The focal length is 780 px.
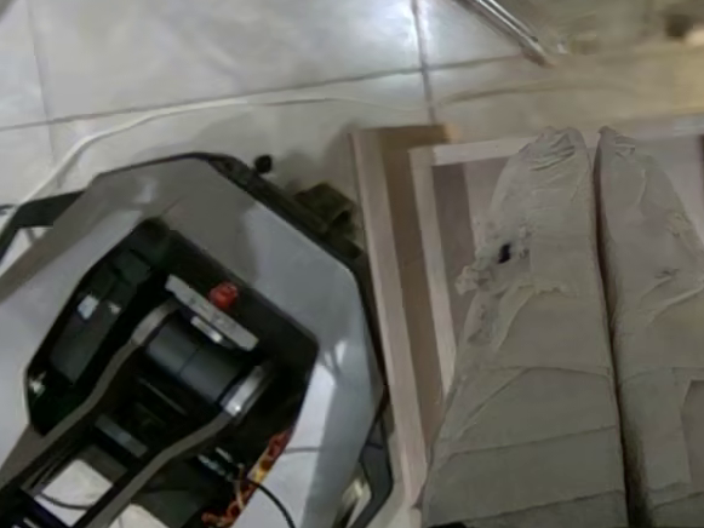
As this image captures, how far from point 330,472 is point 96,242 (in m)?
0.40

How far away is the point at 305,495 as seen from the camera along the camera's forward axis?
99.0cm

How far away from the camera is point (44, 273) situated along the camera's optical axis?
1.07 meters

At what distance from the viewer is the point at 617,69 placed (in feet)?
3.34

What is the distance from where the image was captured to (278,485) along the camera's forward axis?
3.292 feet

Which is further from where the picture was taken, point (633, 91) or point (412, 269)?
point (633, 91)

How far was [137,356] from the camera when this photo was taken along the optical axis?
109.6cm

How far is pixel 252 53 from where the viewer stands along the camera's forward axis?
120.1 cm

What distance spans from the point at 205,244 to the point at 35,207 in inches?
10.21

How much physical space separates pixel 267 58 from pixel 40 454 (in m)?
0.60

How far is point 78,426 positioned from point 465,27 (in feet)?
2.33

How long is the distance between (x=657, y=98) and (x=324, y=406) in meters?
0.59

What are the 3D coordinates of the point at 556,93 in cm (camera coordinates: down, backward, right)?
(-23.9, -105.4, 28.6)

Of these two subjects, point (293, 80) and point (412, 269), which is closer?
point (412, 269)

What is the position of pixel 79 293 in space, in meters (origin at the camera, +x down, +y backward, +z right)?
(0.033, -1.089, -0.332)

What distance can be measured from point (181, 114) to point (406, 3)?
389mm

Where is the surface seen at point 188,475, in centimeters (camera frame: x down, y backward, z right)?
(27.4, -112.1, -20.4)

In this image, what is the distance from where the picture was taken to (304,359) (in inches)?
38.32

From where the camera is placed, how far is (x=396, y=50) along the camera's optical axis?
44.25 inches

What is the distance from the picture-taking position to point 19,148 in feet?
4.46
